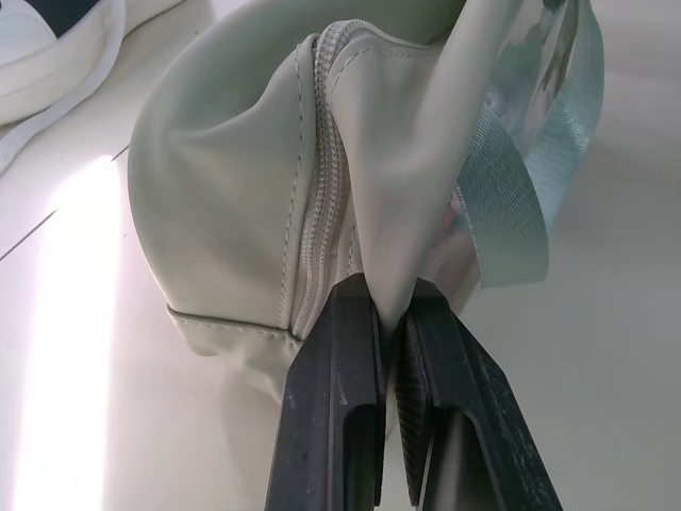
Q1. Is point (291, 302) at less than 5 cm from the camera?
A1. No.

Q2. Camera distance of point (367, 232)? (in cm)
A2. 7.9 cm.

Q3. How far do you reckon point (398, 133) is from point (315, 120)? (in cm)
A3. 2.1 cm.

